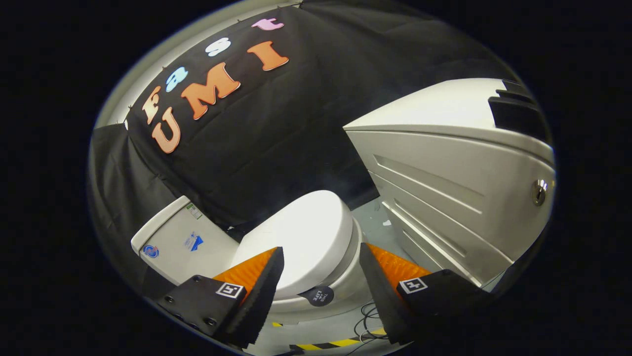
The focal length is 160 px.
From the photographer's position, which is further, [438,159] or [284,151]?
[284,151]

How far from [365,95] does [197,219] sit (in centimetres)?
124.5

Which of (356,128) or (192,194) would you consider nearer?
(356,128)

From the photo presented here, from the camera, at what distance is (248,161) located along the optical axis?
3.407 feet

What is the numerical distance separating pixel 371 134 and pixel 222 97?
3.462ft

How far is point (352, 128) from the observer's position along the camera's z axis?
0.327m

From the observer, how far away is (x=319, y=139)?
3.400ft

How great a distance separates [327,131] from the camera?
39.87 inches

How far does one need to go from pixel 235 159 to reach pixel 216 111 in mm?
442

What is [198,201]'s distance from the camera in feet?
3.711

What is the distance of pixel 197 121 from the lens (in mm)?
802

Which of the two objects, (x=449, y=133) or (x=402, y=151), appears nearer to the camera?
(x=449, y=133)

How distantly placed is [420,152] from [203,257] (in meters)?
0.680

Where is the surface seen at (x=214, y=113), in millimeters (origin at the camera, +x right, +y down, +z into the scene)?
(-734, -534, 811)

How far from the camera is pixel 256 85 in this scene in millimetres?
779

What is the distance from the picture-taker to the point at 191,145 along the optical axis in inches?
34.69

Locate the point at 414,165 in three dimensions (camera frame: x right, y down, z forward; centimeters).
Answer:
(13.7, -2.6, 20.1)
